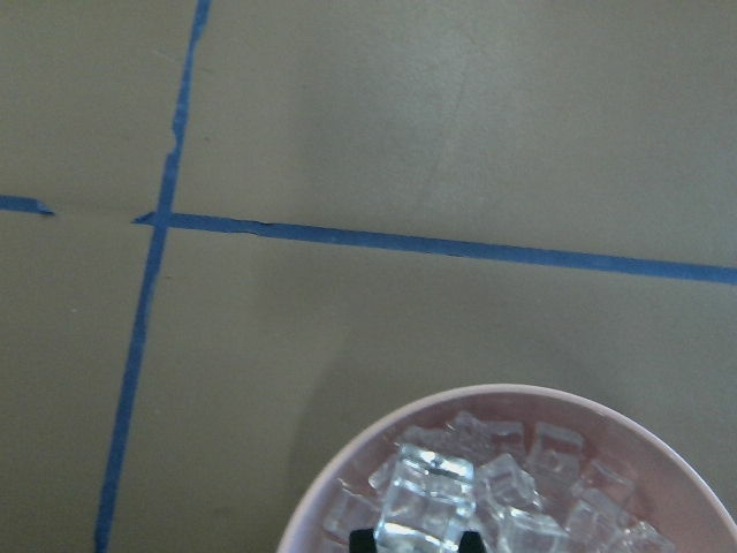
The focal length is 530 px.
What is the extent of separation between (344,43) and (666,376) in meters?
0.30

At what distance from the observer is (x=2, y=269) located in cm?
34.8

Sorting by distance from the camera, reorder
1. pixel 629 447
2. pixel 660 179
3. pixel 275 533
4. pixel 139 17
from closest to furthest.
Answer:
pixel 629 447 → pixel 275 533 → pixel 660 179 → pixel 139 17

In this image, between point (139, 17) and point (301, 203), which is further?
point (139, 17)

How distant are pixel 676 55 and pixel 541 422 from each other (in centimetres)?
26.8

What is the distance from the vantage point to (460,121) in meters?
0.35

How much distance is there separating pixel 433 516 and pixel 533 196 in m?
0.20

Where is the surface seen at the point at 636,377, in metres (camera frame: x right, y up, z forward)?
(0.160, -0.062, 0.320)

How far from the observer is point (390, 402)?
32.3 centimetres

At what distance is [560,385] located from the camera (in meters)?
0.32

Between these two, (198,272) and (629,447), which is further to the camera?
(198,272)

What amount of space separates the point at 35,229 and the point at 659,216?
406mm

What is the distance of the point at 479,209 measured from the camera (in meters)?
0.34

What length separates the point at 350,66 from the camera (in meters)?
0.36

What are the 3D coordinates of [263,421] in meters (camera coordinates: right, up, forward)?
(-0.065, -0.089, 0.324)

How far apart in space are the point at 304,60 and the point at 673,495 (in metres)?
0.33

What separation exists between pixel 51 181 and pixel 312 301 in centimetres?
19.7

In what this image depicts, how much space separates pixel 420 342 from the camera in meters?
0.33

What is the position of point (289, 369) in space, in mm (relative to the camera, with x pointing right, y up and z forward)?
(-50, -58, 329)

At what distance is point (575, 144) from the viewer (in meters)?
0.35

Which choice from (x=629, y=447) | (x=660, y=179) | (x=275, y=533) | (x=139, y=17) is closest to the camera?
(x=629, y=447)

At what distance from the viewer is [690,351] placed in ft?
1.05
